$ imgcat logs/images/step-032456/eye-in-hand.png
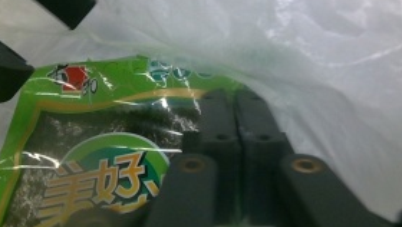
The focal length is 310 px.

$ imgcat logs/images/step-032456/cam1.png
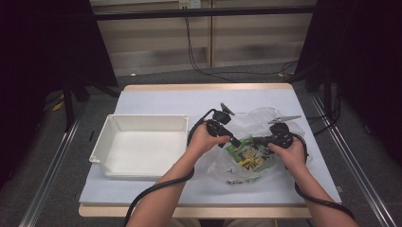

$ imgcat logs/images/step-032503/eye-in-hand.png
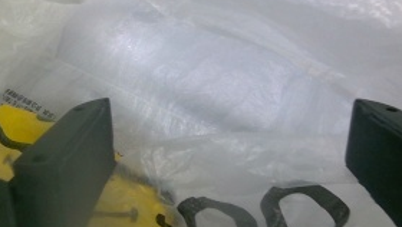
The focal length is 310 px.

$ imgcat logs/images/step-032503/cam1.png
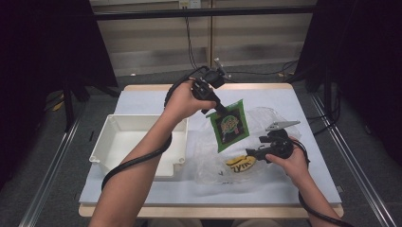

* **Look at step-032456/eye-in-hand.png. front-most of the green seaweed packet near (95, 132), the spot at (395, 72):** the green seaweed packet near (95, 132)
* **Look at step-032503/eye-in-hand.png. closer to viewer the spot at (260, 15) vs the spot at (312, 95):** the spot at (312, 95)
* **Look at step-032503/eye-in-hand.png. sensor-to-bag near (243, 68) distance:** 16.2 centimeters
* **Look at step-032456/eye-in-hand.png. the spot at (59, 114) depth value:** 11.9 centimeters
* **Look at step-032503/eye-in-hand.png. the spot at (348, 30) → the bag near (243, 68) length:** 5.8 centimeters
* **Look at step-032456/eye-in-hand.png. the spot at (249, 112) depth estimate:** 9.0 centimeters
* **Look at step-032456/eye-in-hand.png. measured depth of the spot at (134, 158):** 10.3 centimeters
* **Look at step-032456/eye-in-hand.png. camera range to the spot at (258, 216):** 8.1 centimeters
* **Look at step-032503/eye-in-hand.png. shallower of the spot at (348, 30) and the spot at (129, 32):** the spot at (348, 30)
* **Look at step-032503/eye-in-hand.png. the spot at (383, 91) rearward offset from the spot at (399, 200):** 6.9 centimeters
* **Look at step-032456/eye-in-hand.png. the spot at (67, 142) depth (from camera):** 11.5 centimeters
